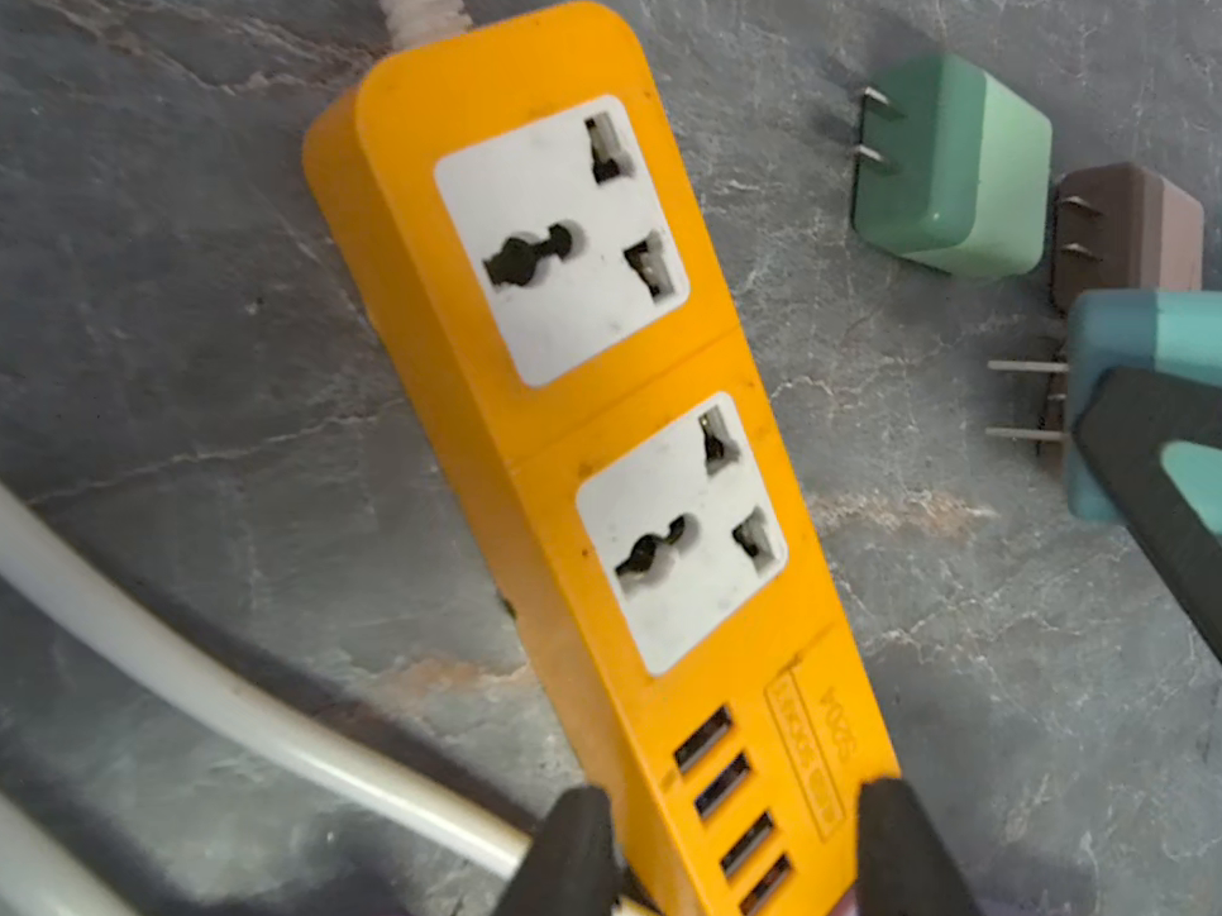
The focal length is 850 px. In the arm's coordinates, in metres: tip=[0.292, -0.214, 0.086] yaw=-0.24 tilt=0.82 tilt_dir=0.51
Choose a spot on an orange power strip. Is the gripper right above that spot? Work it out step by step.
Orange power strip: at (496, 176)
Spot straight below the gripper: (453, 676)
Offset right in the picture ≈ -0.007 m (measured parallel to the ground, though from here the point appears right of the landing spot)
Offset up in the picture ≈ 0.076 m
Picture right, in the arm's axes = (cos(yaw), sin(yaw)) = (cos(-0.24), sin(-0.24)) = (0.971, -0.238)
Picture up, in the arm's axes = (-sin(yaw), cos(yaw)) = (0.238, 0.971)
Move = offset right × picture right + offset up × picture up = -0.007 × (0.971, -0.238) + 0.076 × (0.238, 0.971) = (0.011, 0.075) m
Goal = tip + move = (0.292, -0.214) + (0.011, 0.075) = (0.303, -0.139) m
Length of the move = √(0.011² + 0.075²) = 0.076 m
Lined up (within 0.02 m)? 0.076 ≥ 0.02, so no
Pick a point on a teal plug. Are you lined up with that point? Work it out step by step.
Teal plug: at (951, 154)
Spot straight below the gripper: (453, 676)
Offset right in the picture ≈ 0.102 m
Offset up in the picture ≈ 0.098 m
Picture right, in the arm's axes = (cos(yaw), sin(yaw)) = (cos(-0.24), sin(-0.24)) = (0.971, -0.238)
Picture up, in the arm's axes = (-sin(yaw), cos(yaw)) = (0.238, 0.971)
Move = offset right × picture right + offset up × picture up = 0.102 × (0.971, -0.238) + 0.098 × (0.238, 0.971) = (0.122, 0.071) m
Goal = tip + move = (0.292, -0.214) + (0.122, 0.071) = (0.414, -0.143) m
Length of the move = √(0.122² + 0.071²) = 0.141 m
Lined up (within 0.02 m)? 0.141 ≥ 0.02, so no
